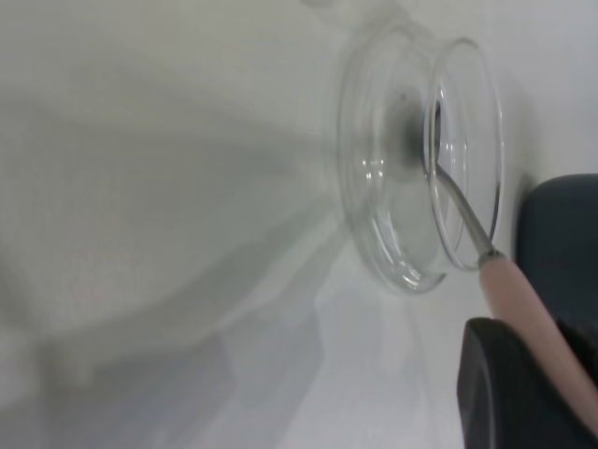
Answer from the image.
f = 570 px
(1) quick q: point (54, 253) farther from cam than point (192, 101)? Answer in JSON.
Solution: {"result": false}
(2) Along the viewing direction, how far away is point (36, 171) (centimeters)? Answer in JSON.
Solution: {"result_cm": 9.2}
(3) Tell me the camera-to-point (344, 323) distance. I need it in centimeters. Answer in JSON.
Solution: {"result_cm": 17.1}
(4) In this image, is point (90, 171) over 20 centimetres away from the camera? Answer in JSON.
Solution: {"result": false}
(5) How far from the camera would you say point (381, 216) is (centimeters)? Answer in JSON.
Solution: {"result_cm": 18.9}
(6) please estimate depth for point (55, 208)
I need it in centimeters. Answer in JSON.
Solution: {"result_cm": 9.4}
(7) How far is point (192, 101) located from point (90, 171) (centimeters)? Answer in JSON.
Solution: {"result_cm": 2.9}
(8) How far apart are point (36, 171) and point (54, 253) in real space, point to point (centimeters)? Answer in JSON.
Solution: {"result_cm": 1.4}
